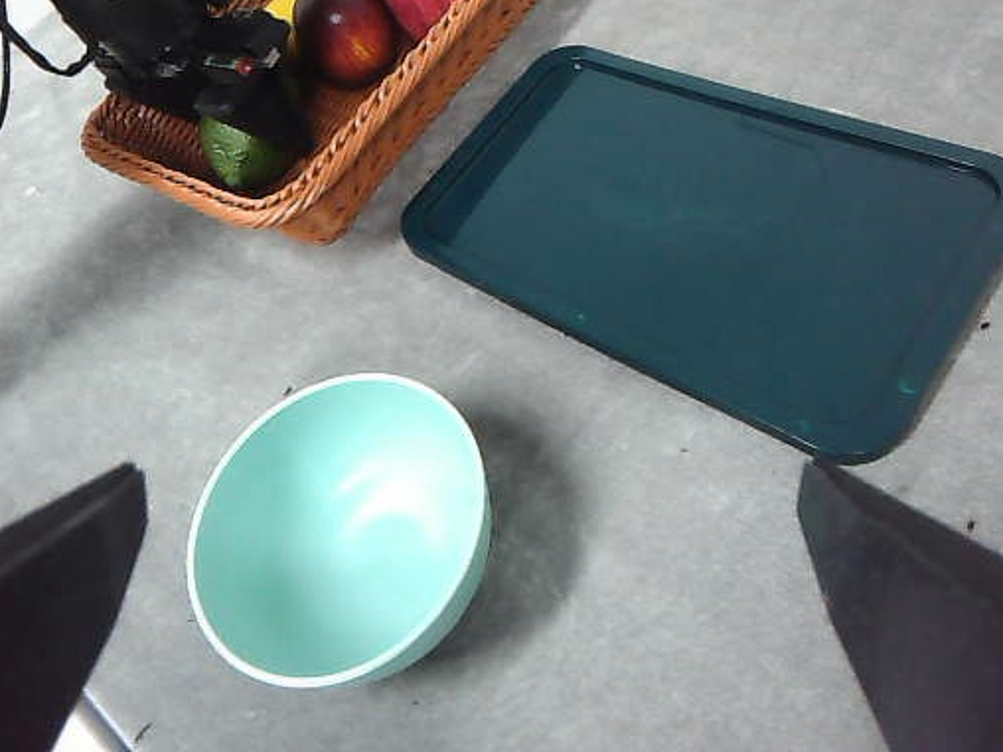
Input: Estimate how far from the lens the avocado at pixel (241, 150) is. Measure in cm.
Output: 49.2 centimeters
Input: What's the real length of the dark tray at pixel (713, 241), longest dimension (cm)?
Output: 27.2 centimeters
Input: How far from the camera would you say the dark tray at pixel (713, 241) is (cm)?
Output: 41.8 centimeters
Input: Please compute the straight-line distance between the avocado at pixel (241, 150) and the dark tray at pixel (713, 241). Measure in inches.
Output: 10.1 inches
